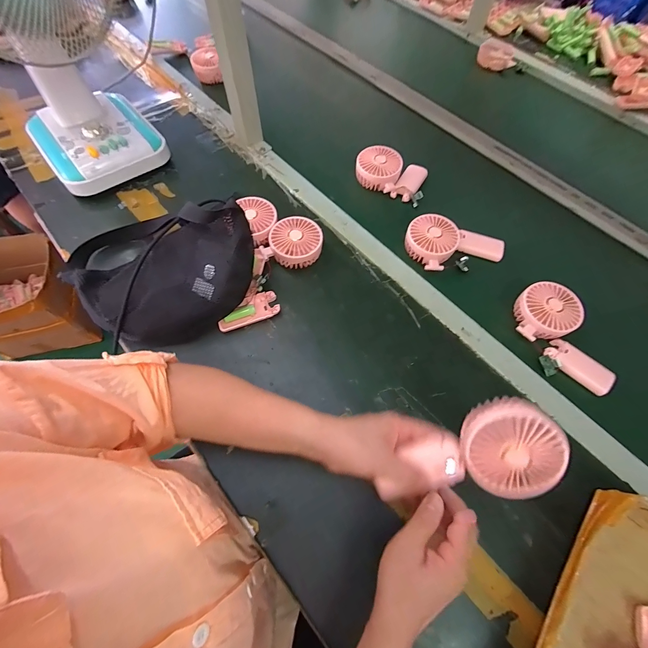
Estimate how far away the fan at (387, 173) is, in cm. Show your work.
Opposite edges: (357, 155), (418, 191)
Real size ~ 14.0 cm
Apparent size = sqrt((418 - 357)**2 + (191 - 155)**2) = 71 px
Focal length ~ 310 px
Depth = focal length * real size / apparent size = 310 * 14.0 / 71 = 61.1 cm
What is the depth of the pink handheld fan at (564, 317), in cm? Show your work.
Opposite edges: (529, 286), (604, 396)
Real size ~ 20.3 cm
Apparent size = sqrt((604 - 529)**2 + (396 - 286)**2) = 133 px
Depth = focal length * real size / apparent size = 310 * 20.3 / 133 = 47.3 cm
